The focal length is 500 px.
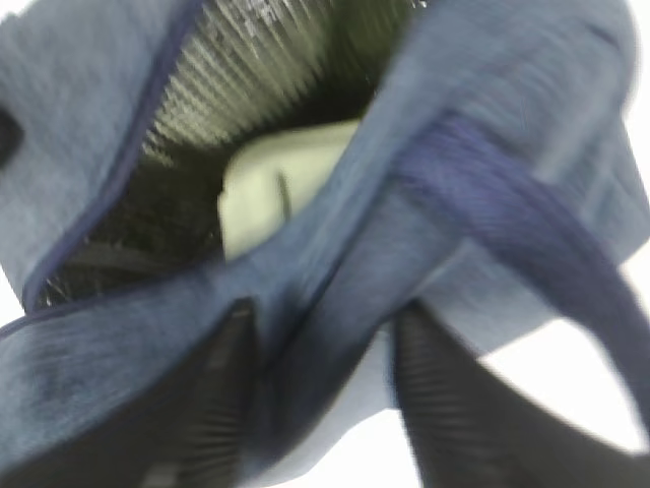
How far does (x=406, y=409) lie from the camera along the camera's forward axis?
4.08 inches

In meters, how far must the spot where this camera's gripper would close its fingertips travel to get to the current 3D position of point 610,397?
0.203

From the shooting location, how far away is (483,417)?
0.235 feet

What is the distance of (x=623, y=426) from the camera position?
0.245 meters

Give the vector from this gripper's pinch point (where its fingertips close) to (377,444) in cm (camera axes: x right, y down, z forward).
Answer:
(2.9, 9.7, 15.9)

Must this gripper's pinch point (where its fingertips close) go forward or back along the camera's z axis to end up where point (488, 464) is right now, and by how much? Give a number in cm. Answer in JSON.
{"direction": "back", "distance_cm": 6.1}

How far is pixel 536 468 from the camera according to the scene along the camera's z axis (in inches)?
2.31

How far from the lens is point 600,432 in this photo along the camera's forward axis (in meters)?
0.249

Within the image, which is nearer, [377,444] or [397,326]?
[397,326]

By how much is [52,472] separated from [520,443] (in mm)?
57

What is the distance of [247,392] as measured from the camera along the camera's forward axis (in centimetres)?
10.7

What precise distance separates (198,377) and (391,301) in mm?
48

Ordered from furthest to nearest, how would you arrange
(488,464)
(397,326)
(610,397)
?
(610,397), (397,326), (488,464)

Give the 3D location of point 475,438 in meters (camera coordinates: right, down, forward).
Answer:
(0.020, 0.028, 0.067)

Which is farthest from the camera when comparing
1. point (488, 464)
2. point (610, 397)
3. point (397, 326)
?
point (610, 397)

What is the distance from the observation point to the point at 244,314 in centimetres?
10.6

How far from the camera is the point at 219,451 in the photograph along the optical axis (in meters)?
0.082

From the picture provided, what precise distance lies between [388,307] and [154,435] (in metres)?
0.063

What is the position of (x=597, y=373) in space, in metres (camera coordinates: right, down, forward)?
(0.138, 0.075, 0.256)

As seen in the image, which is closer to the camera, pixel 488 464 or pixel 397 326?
pixel 488 464

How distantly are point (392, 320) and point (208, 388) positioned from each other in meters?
0.048

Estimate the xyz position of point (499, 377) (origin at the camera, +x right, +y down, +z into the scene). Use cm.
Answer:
(2.9, 2.5, 8.4)

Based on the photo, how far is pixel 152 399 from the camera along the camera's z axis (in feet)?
0.252

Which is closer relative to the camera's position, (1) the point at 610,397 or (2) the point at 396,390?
(2) the point at 396,390
